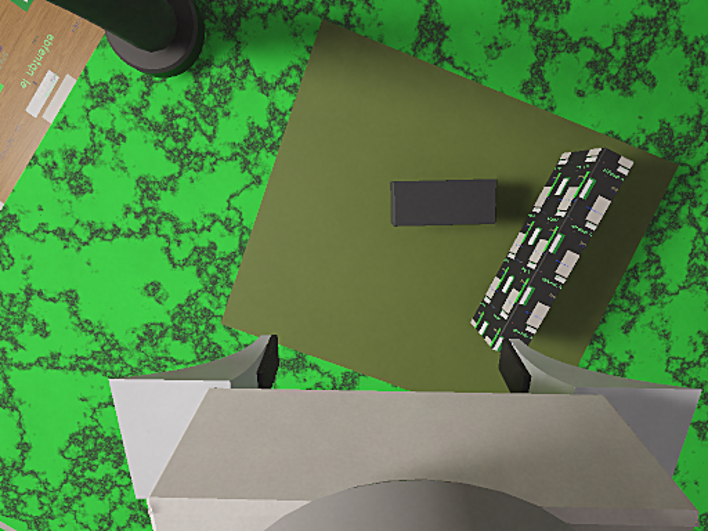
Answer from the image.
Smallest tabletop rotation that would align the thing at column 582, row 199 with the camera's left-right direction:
65 degrees
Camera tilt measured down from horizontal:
79 degrees
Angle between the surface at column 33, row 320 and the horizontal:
0 degrees
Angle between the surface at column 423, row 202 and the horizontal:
0 degrees
